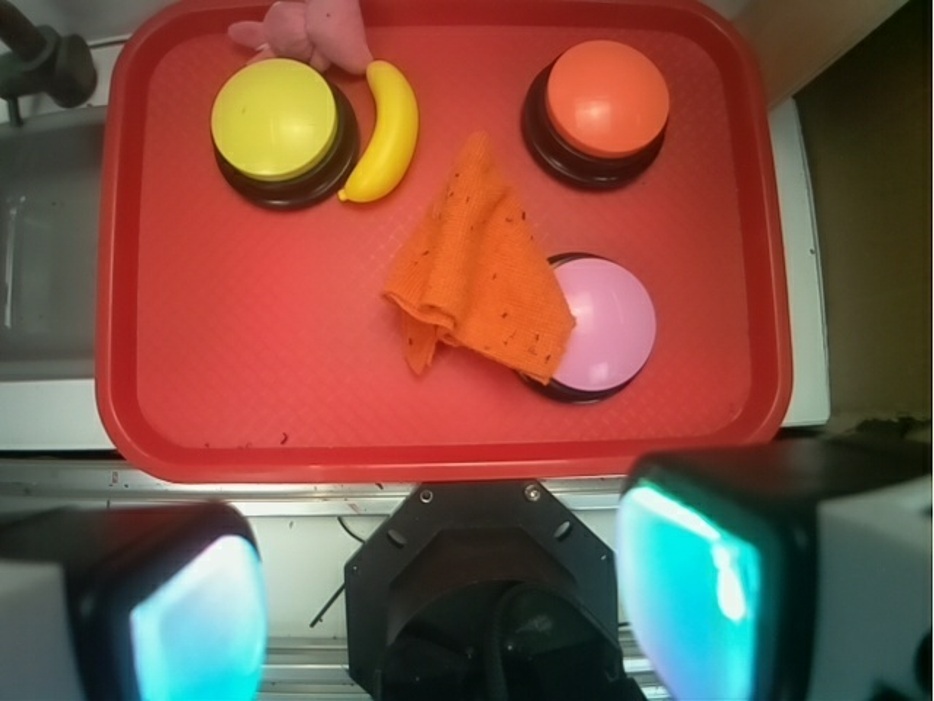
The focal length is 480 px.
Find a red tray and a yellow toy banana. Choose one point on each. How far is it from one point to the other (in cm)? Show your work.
Red tray: at (205, 380), depth ≈ 28.6 cm
Yellow toy banana: at (383, 132), depth ≈ 27.7 cm
Gap in the image plane ≈ 18.1 cm
Depth gap = 28.6 − 27.7 = 0.9 cm
Distance = √(gap in the image plane² + depth gap²) = √(18.1² + 0.9²) = 18.1 cm
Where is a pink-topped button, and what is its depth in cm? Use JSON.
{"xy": [607, 323], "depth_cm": 25.8}
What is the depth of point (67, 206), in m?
0.304
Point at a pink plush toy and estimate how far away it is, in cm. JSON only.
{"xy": [314, 31], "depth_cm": 27.9}
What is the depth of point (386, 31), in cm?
30.2
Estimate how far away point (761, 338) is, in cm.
28.0
